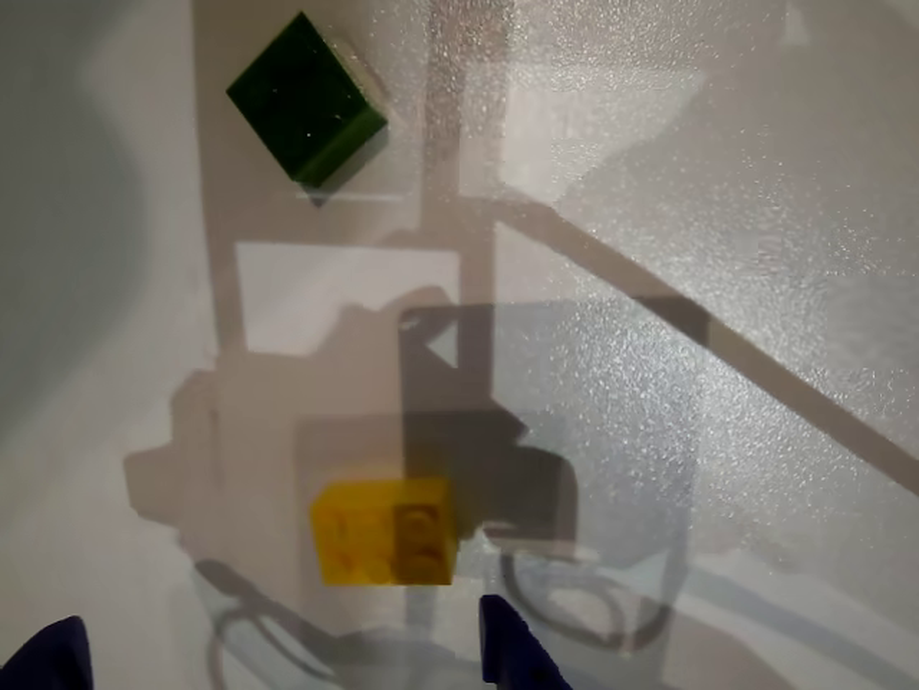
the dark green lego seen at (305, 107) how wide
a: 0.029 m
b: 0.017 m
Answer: b
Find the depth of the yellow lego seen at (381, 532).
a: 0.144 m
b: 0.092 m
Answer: b
